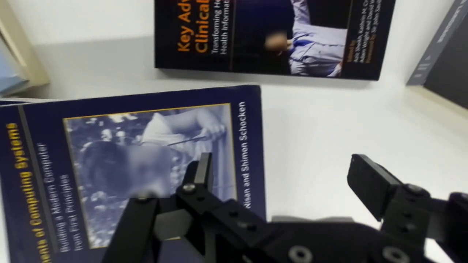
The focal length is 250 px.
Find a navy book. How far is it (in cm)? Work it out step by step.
Position in the image: (319, 38)
Endpoints: (154, 39), (387, 39)
Apparent span = 387 - 154 = 233 px
Real span ≈ 22.7 cm
Distance = focal length × real span / apparent span = 250 × 22.7 / 233 = 24.4 cm
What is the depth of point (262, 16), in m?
0.24
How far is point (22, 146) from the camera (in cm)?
20.9
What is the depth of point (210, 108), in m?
0.21
